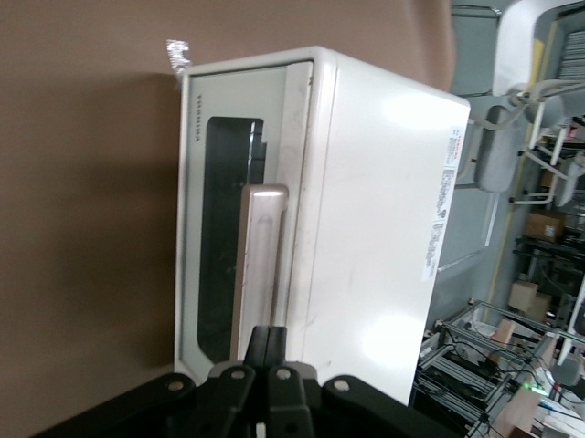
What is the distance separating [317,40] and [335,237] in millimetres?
328

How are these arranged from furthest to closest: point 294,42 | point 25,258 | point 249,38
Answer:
point 294,42
point 249,38
point 25,258

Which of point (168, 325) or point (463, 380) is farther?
point (463, 380)

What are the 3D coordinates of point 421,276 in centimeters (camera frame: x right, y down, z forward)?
(11.9, 5.4, 33.4)

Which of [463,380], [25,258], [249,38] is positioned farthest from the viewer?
[463,380]

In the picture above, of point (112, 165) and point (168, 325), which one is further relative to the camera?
point (168, 325)

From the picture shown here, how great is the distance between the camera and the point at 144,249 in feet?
1.190

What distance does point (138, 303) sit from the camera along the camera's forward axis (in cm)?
37.1

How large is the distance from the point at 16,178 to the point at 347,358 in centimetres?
30.1

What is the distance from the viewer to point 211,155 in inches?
11.73

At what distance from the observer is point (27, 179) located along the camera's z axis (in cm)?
28.2

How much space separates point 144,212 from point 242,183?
0.476ft

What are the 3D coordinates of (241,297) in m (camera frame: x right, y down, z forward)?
(-0.034, 0.048, 0.220)

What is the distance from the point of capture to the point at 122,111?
0.320 metres

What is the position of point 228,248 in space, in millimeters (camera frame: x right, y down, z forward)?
(-56, 24, 287)

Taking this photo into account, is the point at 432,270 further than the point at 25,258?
Yes

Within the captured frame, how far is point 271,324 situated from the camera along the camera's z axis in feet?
0.773

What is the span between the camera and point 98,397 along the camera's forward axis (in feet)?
1.192

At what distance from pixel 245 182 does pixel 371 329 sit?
161 millimetres

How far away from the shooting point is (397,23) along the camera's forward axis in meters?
0.548

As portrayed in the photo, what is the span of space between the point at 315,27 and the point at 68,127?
31.5cm

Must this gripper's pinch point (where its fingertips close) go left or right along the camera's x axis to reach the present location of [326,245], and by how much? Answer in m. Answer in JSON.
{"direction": "right", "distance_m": 0.029}

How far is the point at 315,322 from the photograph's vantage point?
0.243 m

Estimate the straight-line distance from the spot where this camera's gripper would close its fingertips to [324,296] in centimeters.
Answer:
9.2

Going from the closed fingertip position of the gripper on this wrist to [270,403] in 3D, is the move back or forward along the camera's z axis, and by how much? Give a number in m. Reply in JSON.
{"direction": "back", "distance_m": 0.062}

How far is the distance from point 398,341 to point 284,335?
0.231 meters

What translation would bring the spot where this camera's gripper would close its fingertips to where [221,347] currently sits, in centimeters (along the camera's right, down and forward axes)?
(-5.6, 5.9, 15.4)
